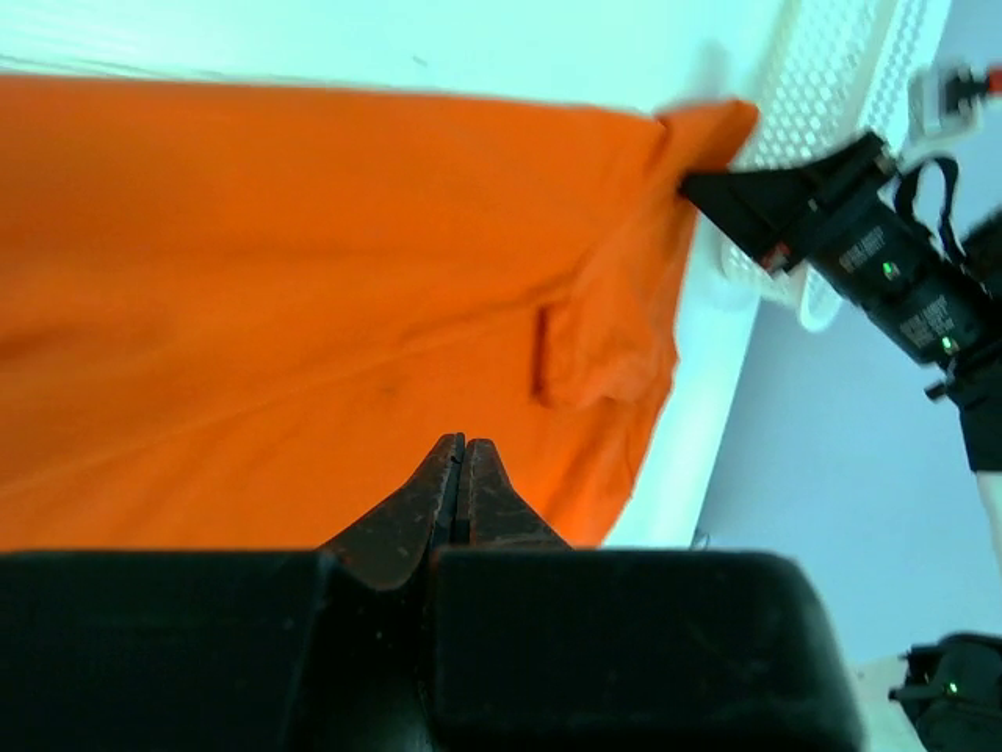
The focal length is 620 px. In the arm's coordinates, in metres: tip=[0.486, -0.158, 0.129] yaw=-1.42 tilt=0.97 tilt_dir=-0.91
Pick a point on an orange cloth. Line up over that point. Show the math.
Orange cloth: at (270, 289)
Where the gripper would land: (237, 347)
Offset right in the image ≈ 0.016 m
Offset up in the image ≈ 0.017 m
Image right, in the arm's axes = (cos(yaw), sin(yaw)) = (cos(-1.42), sin(-1.42)) = (0.150, -0.989)
Image up, in the arm's axes = (-sin(yaw), cos(yaw)) = (0.989, 0.150)
Move = offset right * image right + offset up * image up = 0.016 * (0.150, -0.989) + 0.017 * (0.989, 0.150) = (0.019, -0.013) m
New position = tip + move = (0.486, -0.158) + (0.019, -0.013) = (0.505, -0.171) m
Distance to move = sqrt(0.019^2 + (-0.013)^2) = 0.023 m
Already lined up (within 0.02 m)? 0.023 >= 0.02, so no
